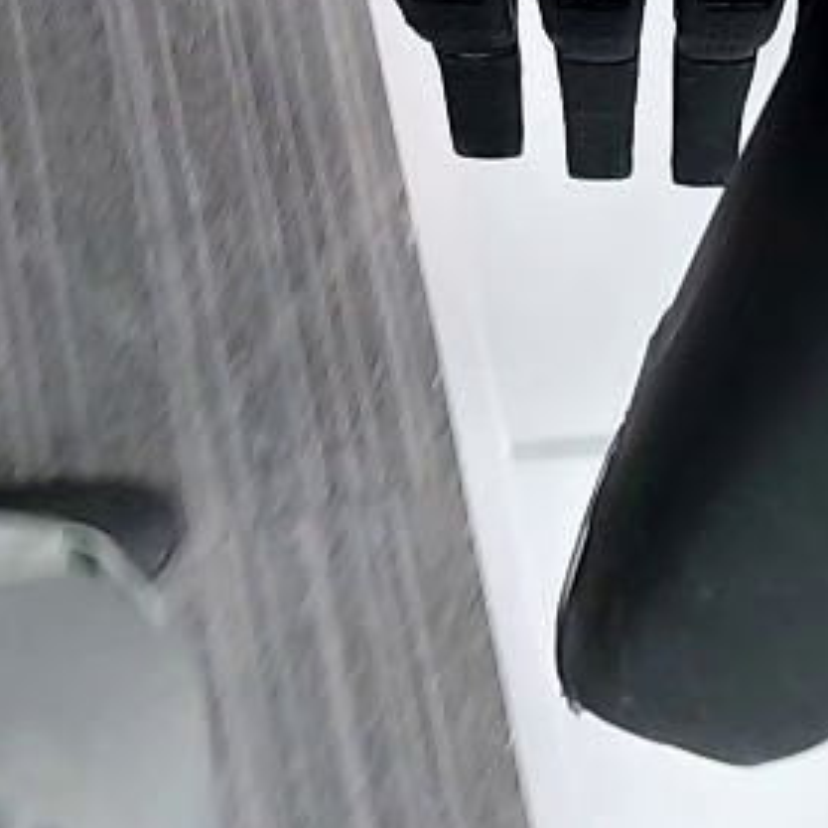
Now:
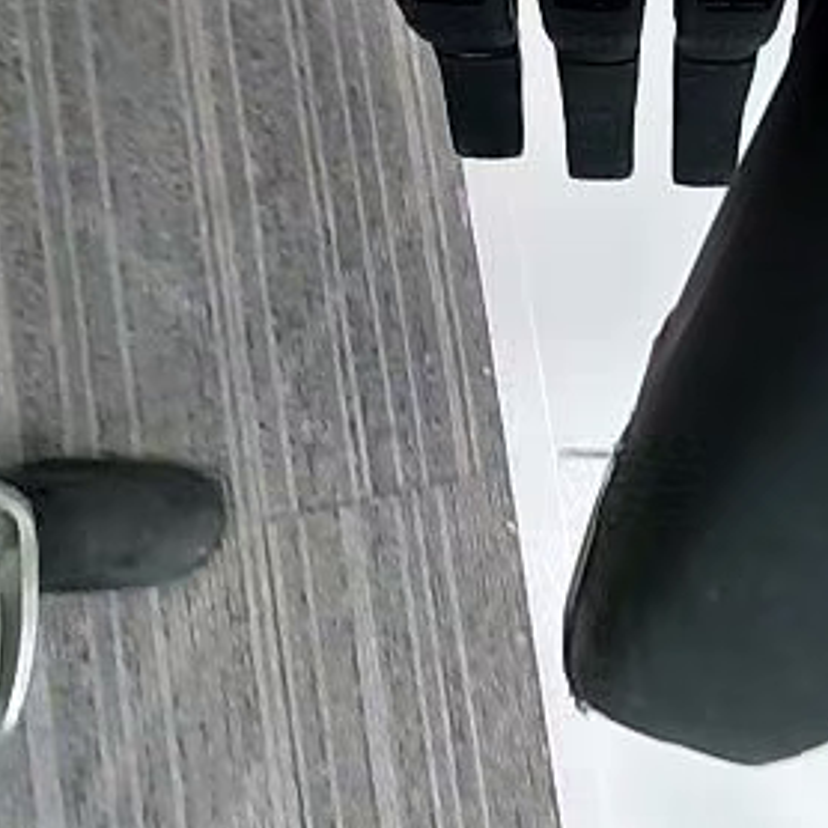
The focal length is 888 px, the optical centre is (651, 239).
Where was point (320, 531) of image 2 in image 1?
[278, 541]
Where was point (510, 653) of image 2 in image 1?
[473, 648]
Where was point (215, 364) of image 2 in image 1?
[168, 383]
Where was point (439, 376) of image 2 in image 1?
[390, 389]
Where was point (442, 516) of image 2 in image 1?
[399, 522]
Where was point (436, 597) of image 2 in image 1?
[396, 598]
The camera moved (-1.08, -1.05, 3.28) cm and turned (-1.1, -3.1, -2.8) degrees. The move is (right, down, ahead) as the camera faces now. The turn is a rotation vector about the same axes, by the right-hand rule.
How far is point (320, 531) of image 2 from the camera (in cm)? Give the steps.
In image 1: (278, 541)
Lens distortion: small
Corrected for the turn = (278, 541) rotated by (1.1, 3.1, 2.8) degrees = (322, 499)
Shift in y = 499 - 531 = -32 px
Pixels from centre = 499 - 239 = 260 px
Depth = (focal length * move down - pixels from centre * move ahead) / shift = (888 * (-1.05) - 260 * 3.28) / (-32) = (-932.4 - 852.8) / (-32) = -1785.2 / (-32) = 55.8 cm
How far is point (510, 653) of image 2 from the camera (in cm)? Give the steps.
In image 1: (473, 648)
Lens distortion: small
Corrected for the turn = (473, 648) rotated by (1.1, 3.1, 2.8) degrees = (505, 616)
Shift in y = 616 - 653 = -37 px
Pixels from centre = 616 - 239 = 377 px
Depth = (focal length * move down - pixels from centre * move ahead) / shift = (888 * (-1.05) - 377 * 3.28) / (-37) = (-932.4 - 1236.56) / (-37) = -2168.96 / (-37) = 58.6 cm
